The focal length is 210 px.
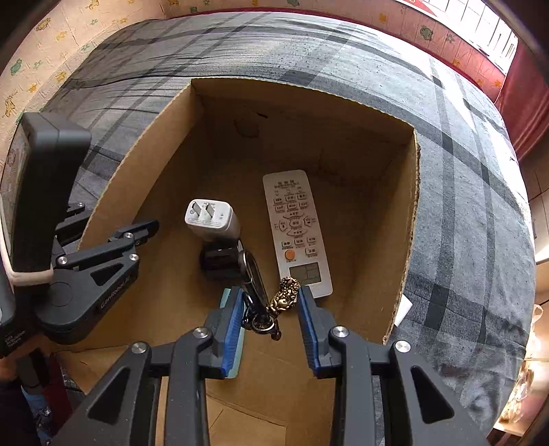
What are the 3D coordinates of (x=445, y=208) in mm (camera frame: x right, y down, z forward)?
(248, -42, 222)

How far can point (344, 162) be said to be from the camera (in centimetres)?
20.1

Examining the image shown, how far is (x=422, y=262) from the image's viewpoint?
0.666ft

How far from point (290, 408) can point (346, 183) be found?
0.257 meters

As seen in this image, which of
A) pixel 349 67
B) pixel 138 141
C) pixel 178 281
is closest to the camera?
pixel 138 141

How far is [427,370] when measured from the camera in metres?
0.048

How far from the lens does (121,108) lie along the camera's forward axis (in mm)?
325

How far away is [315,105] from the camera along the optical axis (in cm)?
14.9

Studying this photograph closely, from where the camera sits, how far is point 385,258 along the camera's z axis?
0.132 metres

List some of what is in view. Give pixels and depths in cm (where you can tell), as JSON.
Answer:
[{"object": "white charger", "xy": [211, 218], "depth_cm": 17.7}, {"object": "white remote", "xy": [296, 226], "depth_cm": 20.1}, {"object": "red curtain", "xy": [525, 102]}, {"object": "keychain", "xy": [284, 298], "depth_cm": 14.0}, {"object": "grey plaid bedspread", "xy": [463, 205]}]

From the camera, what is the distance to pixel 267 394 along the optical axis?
0.172m

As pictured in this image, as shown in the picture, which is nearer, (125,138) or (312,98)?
(312,98)

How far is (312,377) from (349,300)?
88 mm

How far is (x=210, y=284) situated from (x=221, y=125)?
6.97 inches

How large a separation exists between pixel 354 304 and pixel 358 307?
13mm

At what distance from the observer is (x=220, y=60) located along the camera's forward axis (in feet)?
1.172

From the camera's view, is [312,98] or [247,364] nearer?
[312,98]

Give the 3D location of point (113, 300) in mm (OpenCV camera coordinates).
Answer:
(-97, 38, 99)
